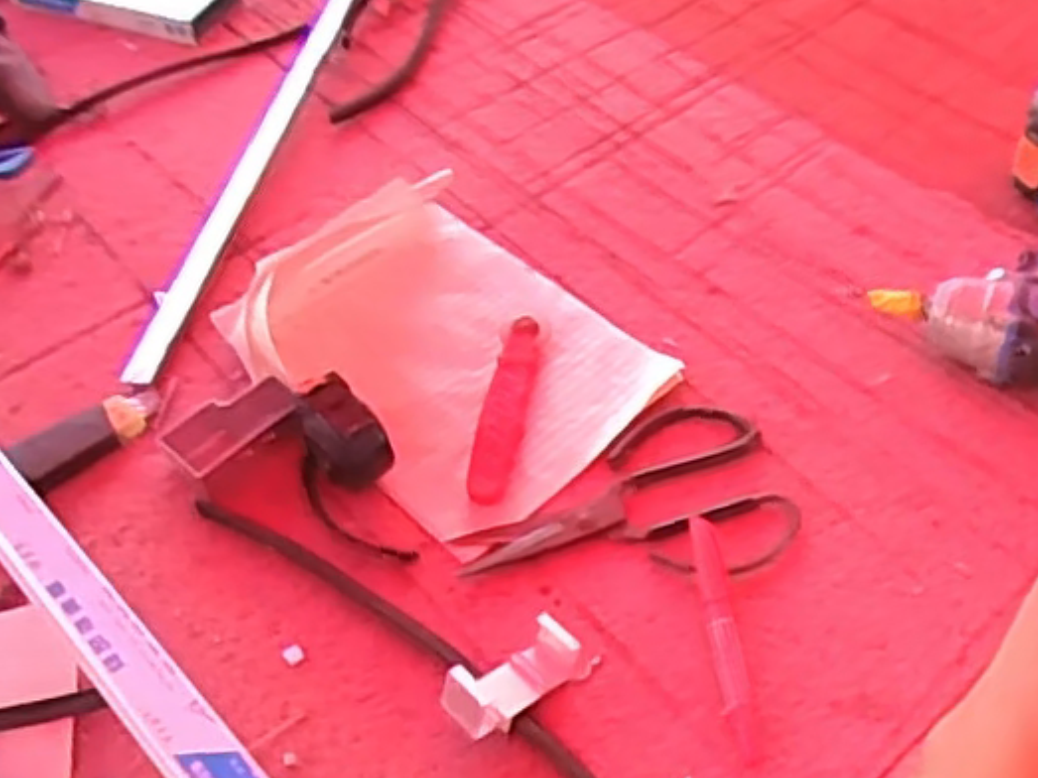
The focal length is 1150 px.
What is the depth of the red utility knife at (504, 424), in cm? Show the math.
Edge pixels: (526, 316), (483, 508)
Physical size across the line of sight ≈ 12.1 cm
Size in pixels = √((526 − 483)² + (508 − 316)²) = 197 px
Distance from the camera = focal length × physical size ÷ size in pixels = 1150 × 12.1 ÷ 197 = 70.6 cm
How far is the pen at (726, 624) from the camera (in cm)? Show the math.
Edge pixels: (696, 515), (748, 761)
Physical size across the line of sight ≈ 13.4 cm
Size in pixels = √((748 − 696)² + (761 − 515)²) = 251 px
Distance from the camera = focal length × physical size ÷ size in pixels = 1150 × 13.4 ÷ 251 = 61.4 cm
